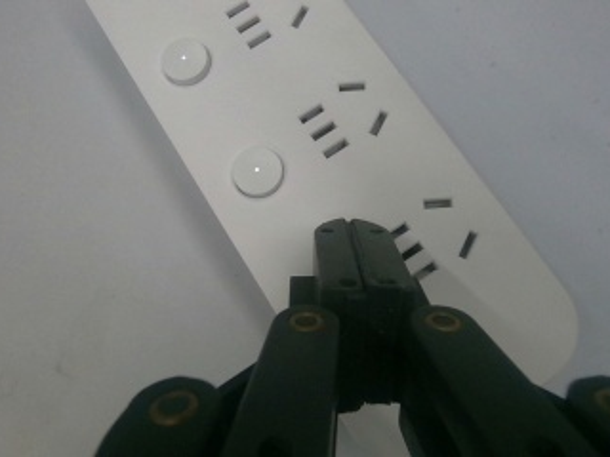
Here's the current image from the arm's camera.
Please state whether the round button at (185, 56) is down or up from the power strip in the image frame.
up

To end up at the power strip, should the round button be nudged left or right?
right

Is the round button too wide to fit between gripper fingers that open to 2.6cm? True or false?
false

